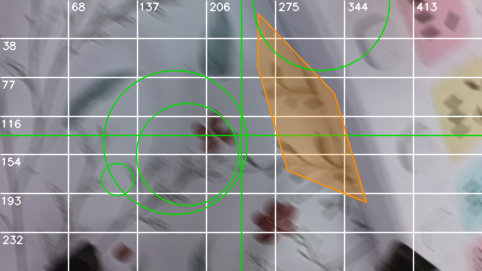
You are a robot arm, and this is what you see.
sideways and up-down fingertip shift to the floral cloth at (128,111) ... 42 mm to the left and 33 mm up
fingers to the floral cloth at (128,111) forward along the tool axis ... 41 mm
